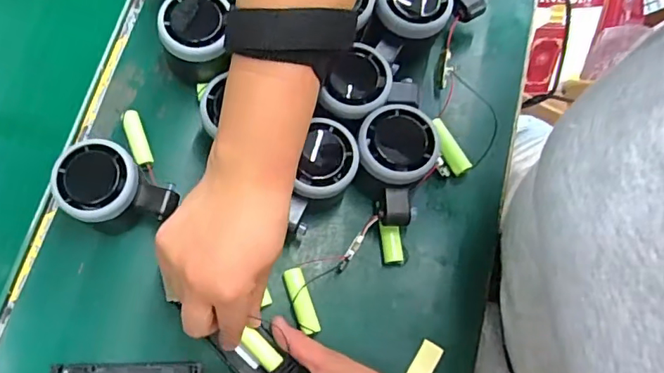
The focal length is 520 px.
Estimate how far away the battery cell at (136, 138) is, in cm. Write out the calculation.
Edge pixels: (127, 110), (146, 167)
Real span ~ 4.8 cm
Span in the image = sqrt((146 - 127)**2 + (167 - 110)**2) = 60 px
Depth = focal length * real span / span in the image = 520 * 4.8 / 60 = 41.6 cm
